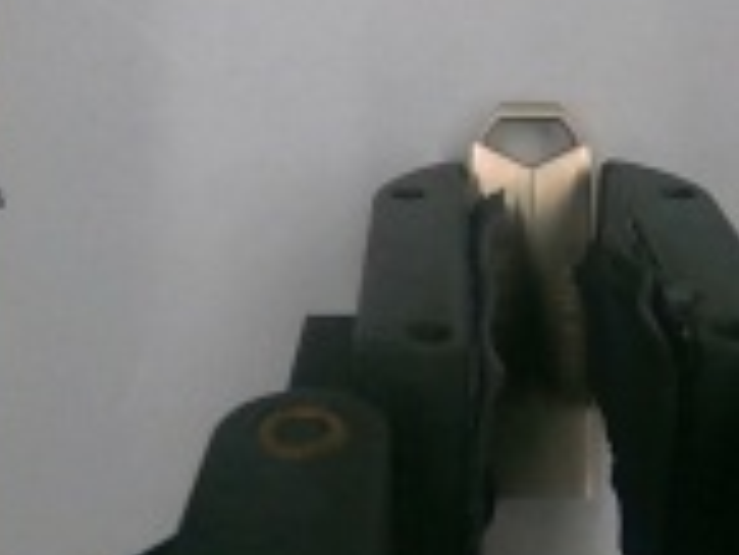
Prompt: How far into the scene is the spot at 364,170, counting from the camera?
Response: ~11.3 centimetres

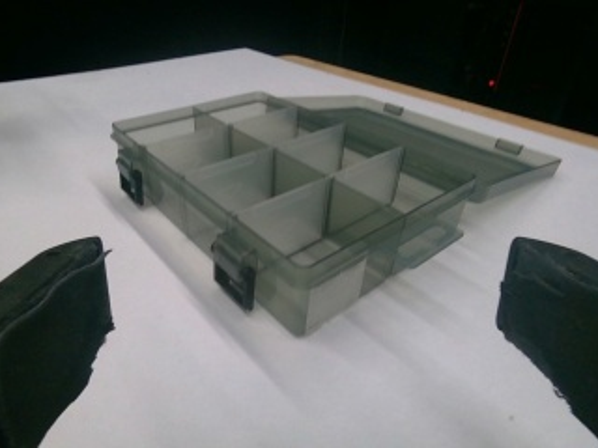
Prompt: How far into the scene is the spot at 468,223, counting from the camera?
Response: ~26.9 centimetres

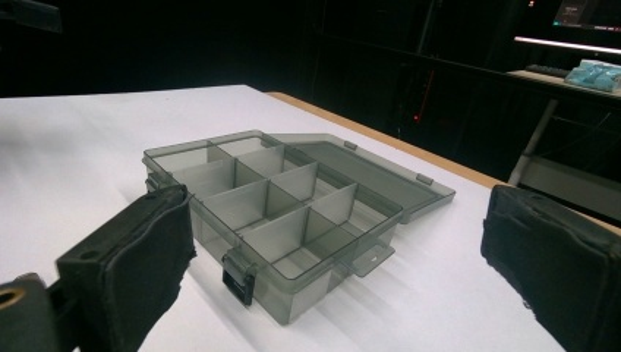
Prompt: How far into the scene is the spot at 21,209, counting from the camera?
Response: ~25.5 centimetres

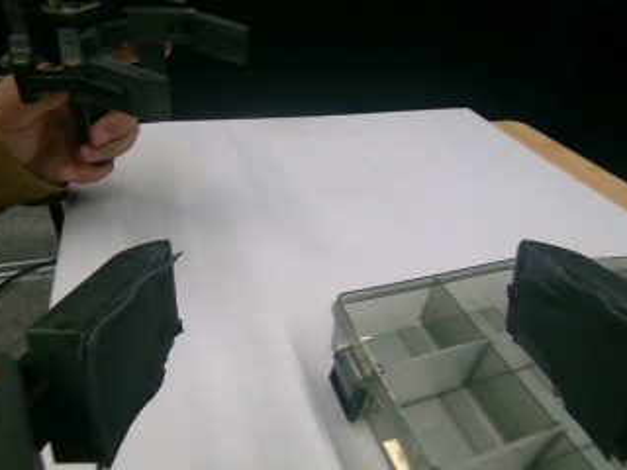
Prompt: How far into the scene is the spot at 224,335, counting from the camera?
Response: ~25.2 centimetres

